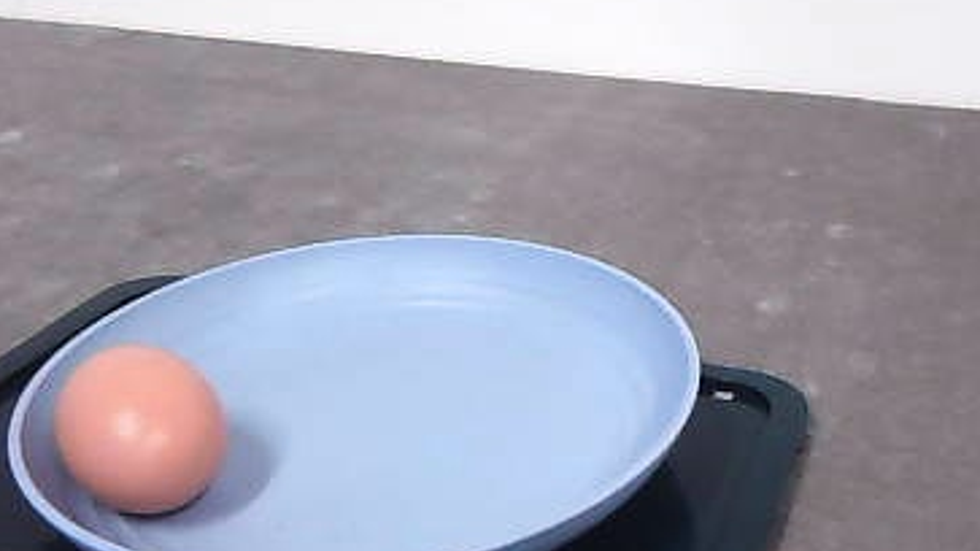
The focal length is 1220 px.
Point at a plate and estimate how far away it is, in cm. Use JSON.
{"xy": [446, 403], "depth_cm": 39.4}
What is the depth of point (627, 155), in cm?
62.4
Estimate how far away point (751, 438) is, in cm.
39.1
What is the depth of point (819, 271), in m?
0.509
